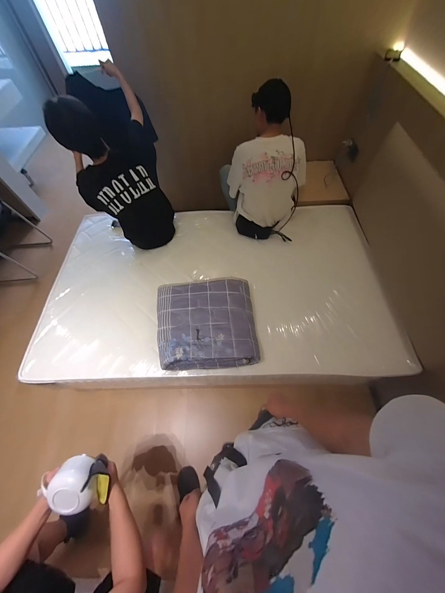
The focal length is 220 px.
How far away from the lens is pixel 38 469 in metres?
1.322

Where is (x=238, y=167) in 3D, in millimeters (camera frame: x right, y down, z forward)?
(94, -769, 1334)

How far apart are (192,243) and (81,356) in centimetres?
92.8

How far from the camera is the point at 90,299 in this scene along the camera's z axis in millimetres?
1347

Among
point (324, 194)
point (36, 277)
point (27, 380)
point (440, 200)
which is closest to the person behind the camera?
point (440, 200)

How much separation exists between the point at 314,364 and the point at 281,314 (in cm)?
29.6

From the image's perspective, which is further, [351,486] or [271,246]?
[271,246]

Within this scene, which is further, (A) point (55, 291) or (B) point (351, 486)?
(A) point (55, 291)

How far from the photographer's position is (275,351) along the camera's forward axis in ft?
3.759

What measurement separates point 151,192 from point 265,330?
997 millimetres

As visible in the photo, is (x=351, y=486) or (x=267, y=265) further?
(x=267, y=265)

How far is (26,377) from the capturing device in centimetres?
112.8

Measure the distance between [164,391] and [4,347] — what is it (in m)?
1.349

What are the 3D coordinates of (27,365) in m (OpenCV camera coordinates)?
(-1.004, 0.355, 1.151)

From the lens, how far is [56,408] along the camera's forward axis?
4.755 feet

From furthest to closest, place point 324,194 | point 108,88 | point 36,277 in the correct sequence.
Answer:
point 36,277
point 324,194
point 108,88

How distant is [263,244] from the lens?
5.096 ft

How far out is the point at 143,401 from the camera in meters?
1.531

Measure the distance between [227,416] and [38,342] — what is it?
1158 millimetres

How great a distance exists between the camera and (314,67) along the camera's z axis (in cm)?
158.6

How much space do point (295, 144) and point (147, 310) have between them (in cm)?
122.3

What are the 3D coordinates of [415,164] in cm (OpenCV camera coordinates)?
(96.3, -65.8, 111.7)

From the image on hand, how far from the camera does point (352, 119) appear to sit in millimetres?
1583
